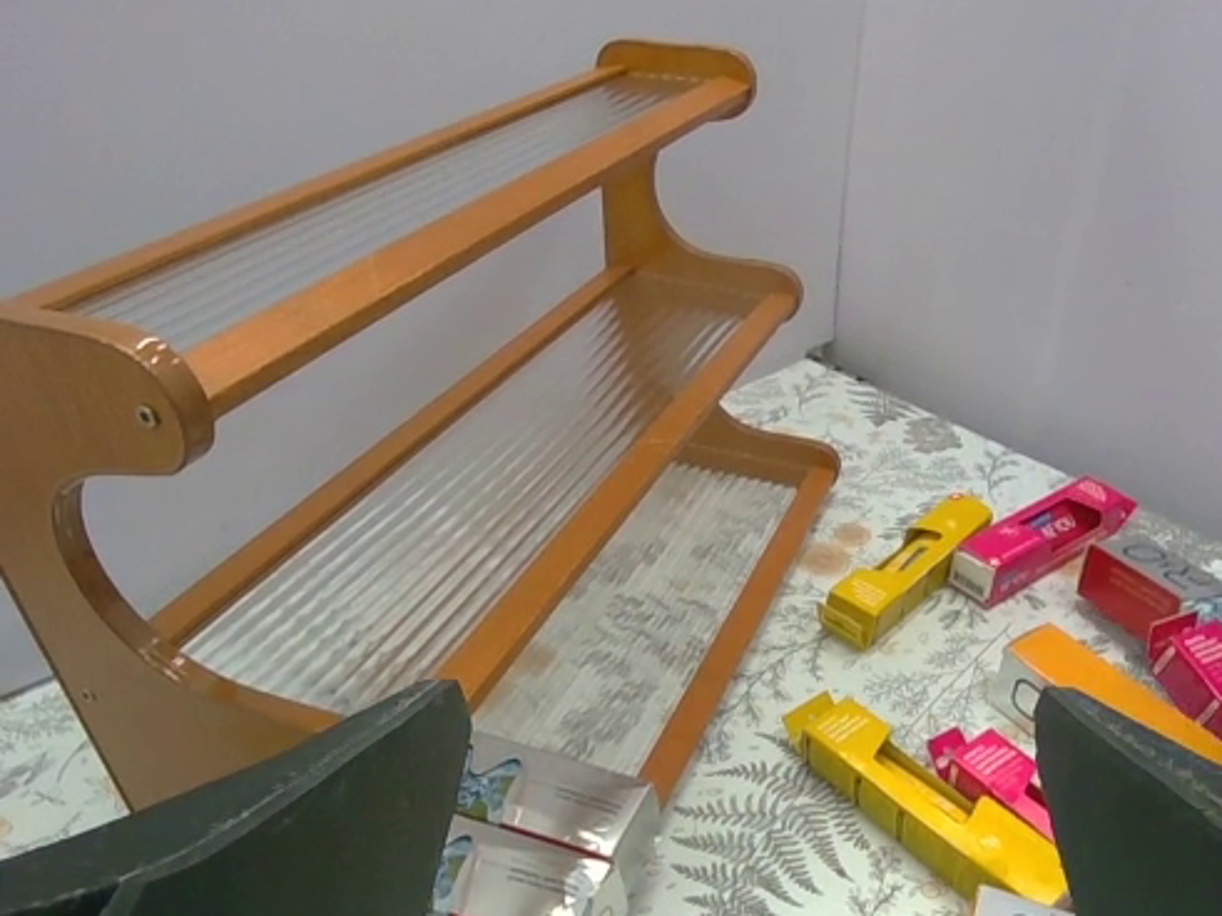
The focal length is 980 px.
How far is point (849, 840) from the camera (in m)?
0.515
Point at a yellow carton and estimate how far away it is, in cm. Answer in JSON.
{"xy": [979, 842], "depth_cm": 47.4}
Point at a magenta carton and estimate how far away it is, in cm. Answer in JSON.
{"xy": [1006, 556], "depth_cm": 66.3}
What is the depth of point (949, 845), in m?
0.478
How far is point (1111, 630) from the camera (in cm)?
65.9
